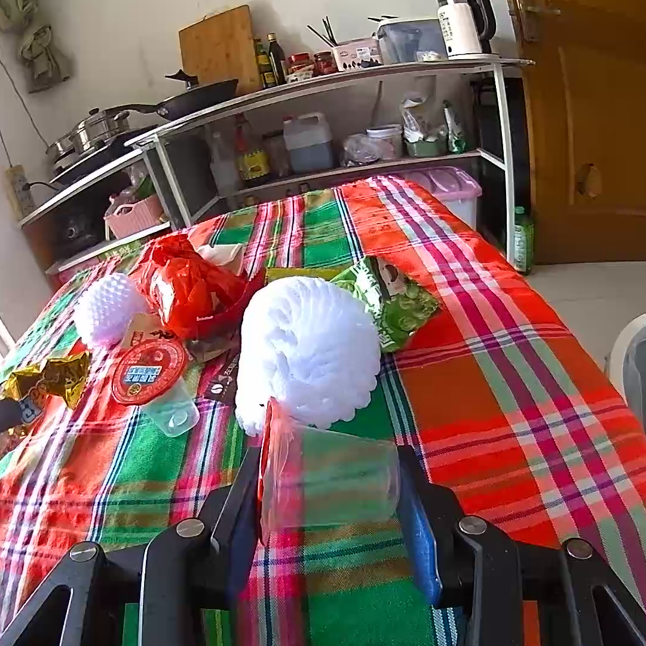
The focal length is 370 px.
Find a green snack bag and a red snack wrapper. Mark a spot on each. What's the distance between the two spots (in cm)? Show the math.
Green snack bag: at (400, 305), depth ≈ 19.8 cm
Red snack wrapper: at (184, 288), depth ≈ 20.9 cm
Difference in the image plane ≈ 12.7 cm
Depth difference = 20.9 − 19.8 = 1.1 cm
Distance = √(difference in the image plane² + depth difference²) = √(12.7² + 1.1²) = 12.7 cm
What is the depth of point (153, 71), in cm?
101.5
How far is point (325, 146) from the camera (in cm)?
110.6
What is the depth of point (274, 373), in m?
0.120
